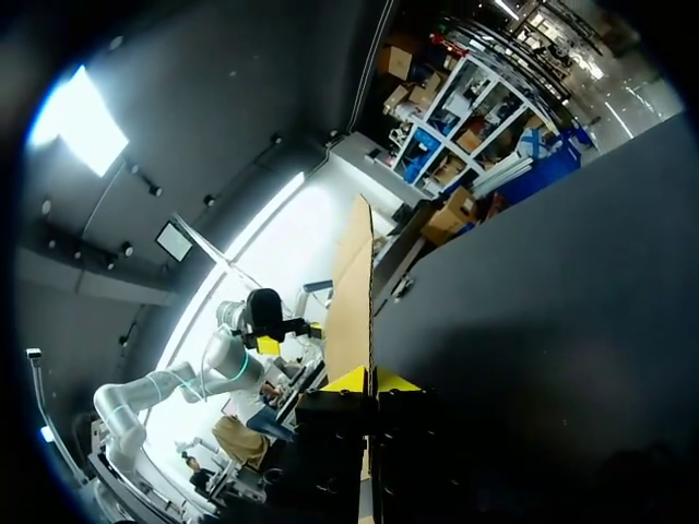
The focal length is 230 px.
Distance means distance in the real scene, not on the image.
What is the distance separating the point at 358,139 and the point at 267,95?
197.1 centimetres

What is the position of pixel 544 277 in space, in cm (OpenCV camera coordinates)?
(20.4, -0.2, 20.6)

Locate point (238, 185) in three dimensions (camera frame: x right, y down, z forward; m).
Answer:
(-2.033, -1.509, 3.017)

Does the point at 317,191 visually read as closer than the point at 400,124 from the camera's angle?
No

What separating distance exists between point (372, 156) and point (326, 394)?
13.260 feet

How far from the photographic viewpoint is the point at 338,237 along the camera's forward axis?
3.514 m

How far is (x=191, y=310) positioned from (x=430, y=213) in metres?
3.438

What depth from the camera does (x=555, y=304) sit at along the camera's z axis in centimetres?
17.0

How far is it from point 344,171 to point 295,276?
2.016 m

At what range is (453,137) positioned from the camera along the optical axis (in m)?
2.282

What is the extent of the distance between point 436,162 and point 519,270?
320.4 cm

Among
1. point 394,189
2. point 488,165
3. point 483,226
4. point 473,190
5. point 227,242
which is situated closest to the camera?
point 483,226

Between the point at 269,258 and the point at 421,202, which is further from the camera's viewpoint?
the point at 269,258

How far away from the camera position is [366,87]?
263.0 cm

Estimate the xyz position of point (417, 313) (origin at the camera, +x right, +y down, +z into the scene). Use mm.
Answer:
(114, 76, 500)

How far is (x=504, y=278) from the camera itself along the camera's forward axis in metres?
0.287

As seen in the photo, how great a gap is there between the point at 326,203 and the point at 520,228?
3.575 m

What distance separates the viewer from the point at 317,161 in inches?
136.27

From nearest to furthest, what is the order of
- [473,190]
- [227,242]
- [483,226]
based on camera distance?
[483,226] → [473,190] → [227,242]

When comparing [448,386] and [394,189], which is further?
[394,189]

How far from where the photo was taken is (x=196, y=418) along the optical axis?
2135 mm

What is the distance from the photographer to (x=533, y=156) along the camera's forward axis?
1.432 metres

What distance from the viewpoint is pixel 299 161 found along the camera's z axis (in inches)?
133.15
